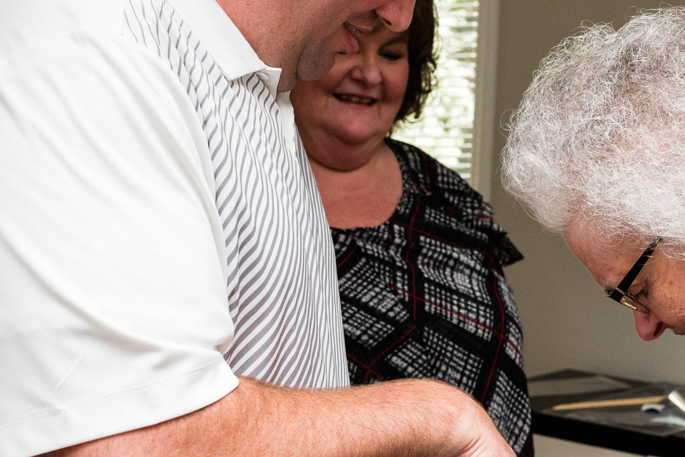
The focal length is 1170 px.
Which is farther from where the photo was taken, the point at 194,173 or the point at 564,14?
the point at 564,14

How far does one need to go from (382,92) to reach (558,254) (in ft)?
5.46

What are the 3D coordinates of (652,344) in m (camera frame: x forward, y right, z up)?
(3.28, 0.89, -0.33)

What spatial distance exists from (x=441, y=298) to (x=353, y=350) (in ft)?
0.60

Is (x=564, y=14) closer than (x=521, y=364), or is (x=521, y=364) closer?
(x=521, y=364)

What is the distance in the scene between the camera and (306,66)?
1250 millimetres

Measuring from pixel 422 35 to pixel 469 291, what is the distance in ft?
1.59

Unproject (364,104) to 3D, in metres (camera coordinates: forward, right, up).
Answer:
(1.98, 0.04, 0.21)

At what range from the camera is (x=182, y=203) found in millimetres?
916

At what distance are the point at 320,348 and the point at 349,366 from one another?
60 centimetres

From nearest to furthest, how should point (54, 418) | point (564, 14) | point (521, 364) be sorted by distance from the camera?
1. point (54, 418)
2. point (521, 364)
3. point (564, 14)

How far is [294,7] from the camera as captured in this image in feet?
3.78

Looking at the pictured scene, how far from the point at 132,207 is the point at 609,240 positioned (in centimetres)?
51

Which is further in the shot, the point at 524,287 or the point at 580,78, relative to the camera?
the point at 524,287

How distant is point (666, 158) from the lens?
3.61 ft

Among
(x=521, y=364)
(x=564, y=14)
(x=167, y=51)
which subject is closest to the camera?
(x=167, y=51)

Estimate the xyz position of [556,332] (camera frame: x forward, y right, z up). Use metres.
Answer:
(3.52, 0.65, -0.32)

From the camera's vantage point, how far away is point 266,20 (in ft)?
3.77

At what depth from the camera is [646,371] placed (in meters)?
3.30

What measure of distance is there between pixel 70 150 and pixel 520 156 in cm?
52

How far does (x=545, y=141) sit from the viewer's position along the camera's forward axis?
1.21m

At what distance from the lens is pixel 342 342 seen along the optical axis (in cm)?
133

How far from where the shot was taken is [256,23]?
1148 millimetres
